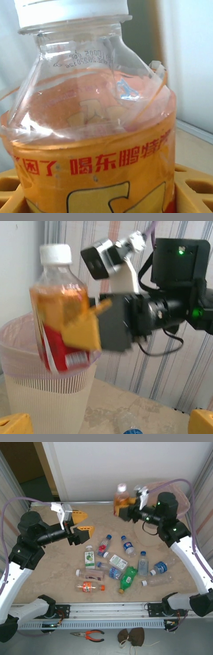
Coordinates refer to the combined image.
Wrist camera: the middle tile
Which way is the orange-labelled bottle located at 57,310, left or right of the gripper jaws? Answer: Looks like left.
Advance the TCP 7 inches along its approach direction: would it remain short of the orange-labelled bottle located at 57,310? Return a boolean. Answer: false
